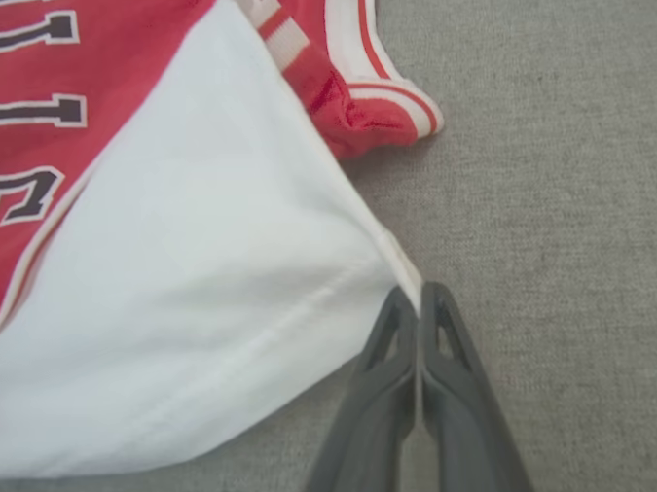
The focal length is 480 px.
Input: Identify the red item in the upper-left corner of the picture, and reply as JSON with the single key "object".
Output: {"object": "red jersey"}
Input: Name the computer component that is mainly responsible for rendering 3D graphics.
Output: The graphics processing unit (GPU)
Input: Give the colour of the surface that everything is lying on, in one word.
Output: Gray
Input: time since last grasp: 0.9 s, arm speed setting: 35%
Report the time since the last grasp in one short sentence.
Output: The last grasp was 0.9 s ago.
Input: What is the distance between the camera and the spot at pixel x=175, y=488 (centimetres)? A rough figure will do. Digits only.
Output: 12
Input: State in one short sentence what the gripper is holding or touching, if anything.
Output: The gripper is pinching the edge of a piece of white fabric.
Input: What's the z-distance of the garment located at x=134, y=267 from the camera (centimetres)? A rough figure will do. Digits only.
Output: 13
Input: How far does the camera sit from the spot at pixel x=110, y=472 (centimetres)? A rough figure will do. Digits only.
Output: 13
